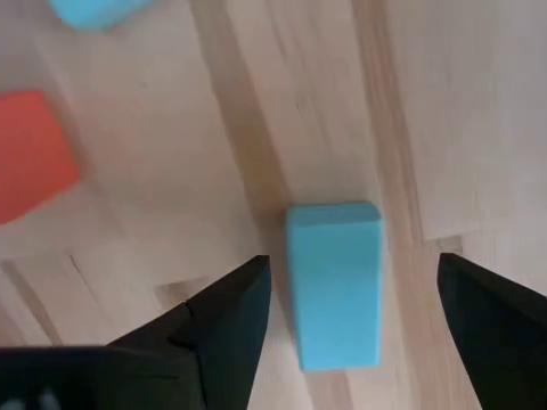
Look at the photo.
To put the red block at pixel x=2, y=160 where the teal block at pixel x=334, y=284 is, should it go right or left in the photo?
right

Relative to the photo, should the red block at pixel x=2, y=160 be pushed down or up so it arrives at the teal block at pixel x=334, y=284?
down

